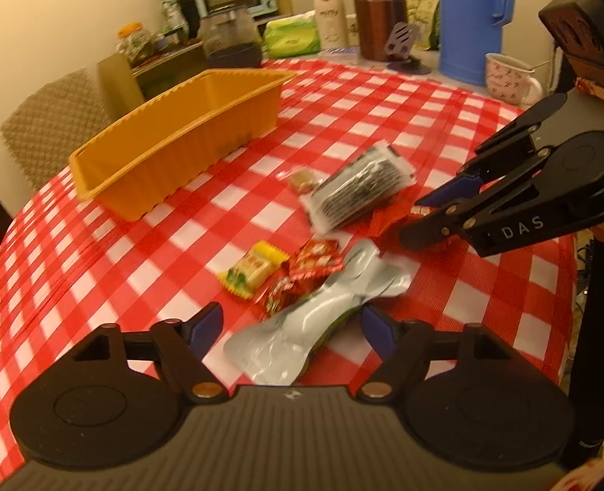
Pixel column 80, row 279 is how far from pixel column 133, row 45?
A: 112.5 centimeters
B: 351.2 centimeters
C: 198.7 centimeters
A: 112.5 centimeters
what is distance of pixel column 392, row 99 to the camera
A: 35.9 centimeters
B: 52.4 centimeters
A: 35.9 centimeters
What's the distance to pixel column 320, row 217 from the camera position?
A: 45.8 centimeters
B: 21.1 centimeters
B: 21.1 centimeters
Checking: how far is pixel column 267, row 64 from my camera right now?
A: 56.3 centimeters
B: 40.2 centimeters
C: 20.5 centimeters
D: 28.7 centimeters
A: 56.3 centimeters
